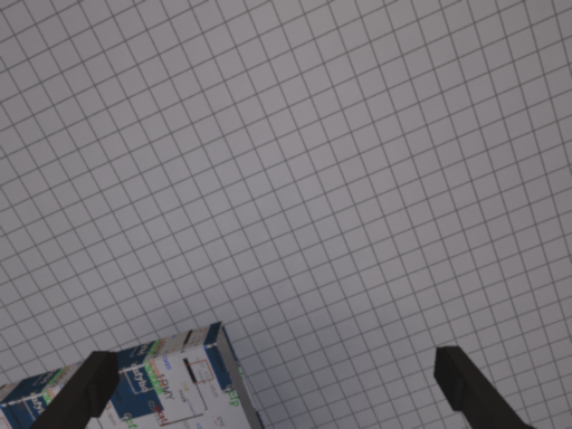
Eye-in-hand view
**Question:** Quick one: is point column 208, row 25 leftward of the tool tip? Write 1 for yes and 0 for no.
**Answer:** 1

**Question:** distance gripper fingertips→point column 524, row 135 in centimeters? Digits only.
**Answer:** 21.5

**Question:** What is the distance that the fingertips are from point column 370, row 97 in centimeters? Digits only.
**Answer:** 17.6

